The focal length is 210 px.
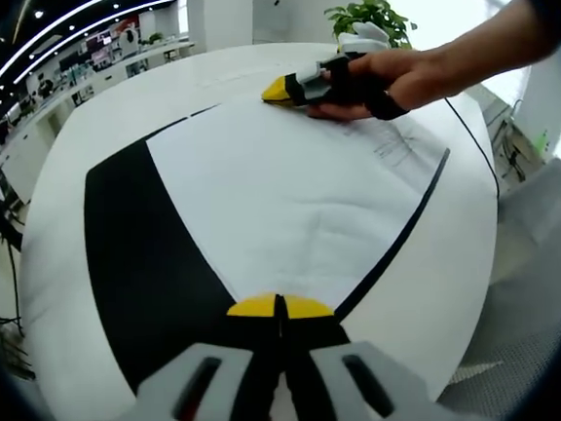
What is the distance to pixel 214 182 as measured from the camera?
183 mm

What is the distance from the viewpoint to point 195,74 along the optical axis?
449mm

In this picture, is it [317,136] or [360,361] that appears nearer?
[360,361]

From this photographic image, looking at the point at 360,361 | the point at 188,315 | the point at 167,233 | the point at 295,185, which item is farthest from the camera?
the point at 295,185

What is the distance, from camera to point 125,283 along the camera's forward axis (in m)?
0.120

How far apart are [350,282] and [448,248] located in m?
0.117

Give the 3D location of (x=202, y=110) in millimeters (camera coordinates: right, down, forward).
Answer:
(-126, -160, 286)

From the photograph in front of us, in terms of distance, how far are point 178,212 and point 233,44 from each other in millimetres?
3029

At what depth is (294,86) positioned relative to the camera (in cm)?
22.0

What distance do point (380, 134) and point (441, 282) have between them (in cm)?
19.5

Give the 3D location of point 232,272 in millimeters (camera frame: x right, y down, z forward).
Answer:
(-33, 42, 133)

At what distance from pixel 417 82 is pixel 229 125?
0.745 ft

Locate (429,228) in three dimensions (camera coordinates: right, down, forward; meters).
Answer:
(0.145, 0.019, 0.162)

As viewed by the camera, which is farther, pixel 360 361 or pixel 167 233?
pixel 167 233

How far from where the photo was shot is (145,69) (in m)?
2.864

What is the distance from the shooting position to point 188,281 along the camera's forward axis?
0.129 m

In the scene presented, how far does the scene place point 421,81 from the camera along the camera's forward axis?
132 mm

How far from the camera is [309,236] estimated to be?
0.150 m

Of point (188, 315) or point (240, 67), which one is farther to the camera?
point (240, 67)

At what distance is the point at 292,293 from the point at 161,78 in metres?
0.697

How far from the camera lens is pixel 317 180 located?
183 millimetres

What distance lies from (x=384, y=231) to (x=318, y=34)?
3.022m

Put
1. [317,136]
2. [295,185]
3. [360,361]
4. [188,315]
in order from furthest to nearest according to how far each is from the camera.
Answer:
1. [317,136]
2. [295,185]
3. [188,315]
4. [360,361]
